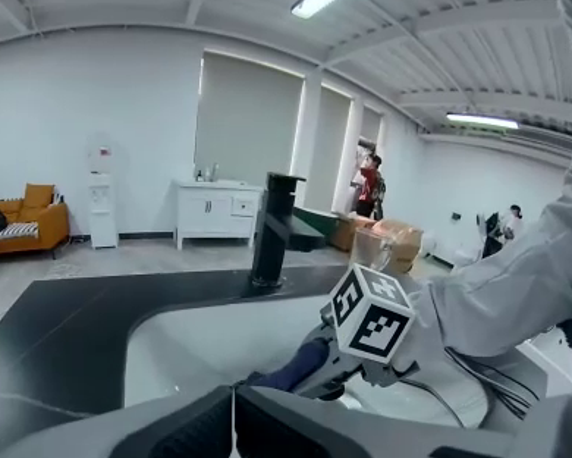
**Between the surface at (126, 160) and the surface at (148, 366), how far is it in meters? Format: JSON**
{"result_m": 2.80}

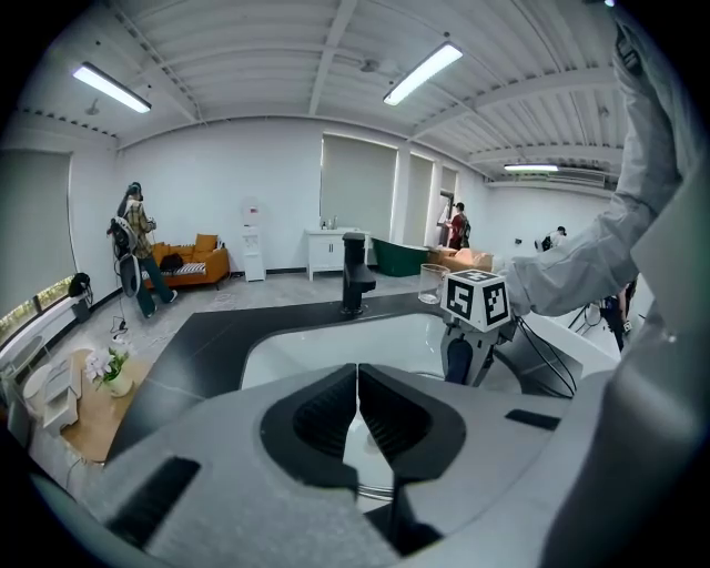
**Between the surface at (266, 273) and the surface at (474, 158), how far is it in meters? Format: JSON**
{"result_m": 5.04}

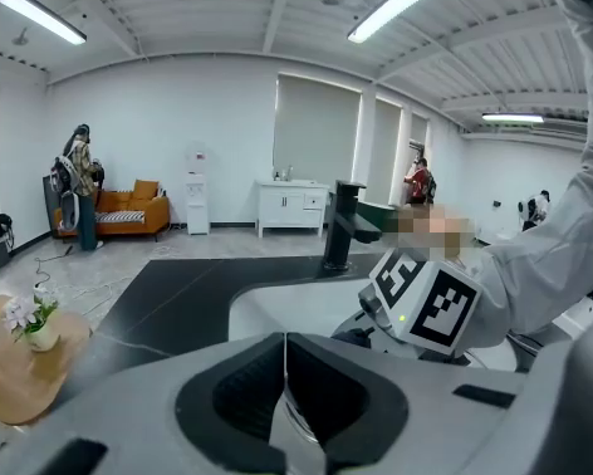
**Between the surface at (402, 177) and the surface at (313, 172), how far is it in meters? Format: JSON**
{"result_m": 1.95}

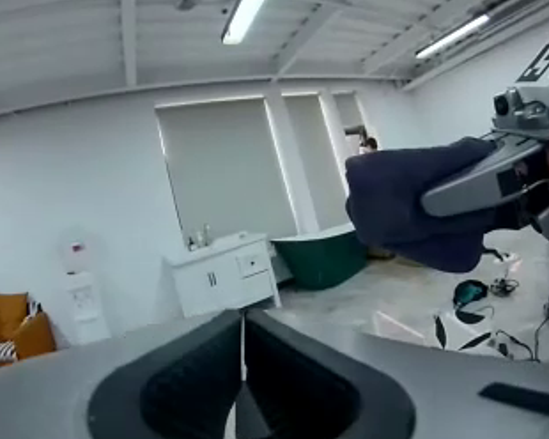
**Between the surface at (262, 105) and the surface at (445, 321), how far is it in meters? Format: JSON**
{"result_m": 3.16}

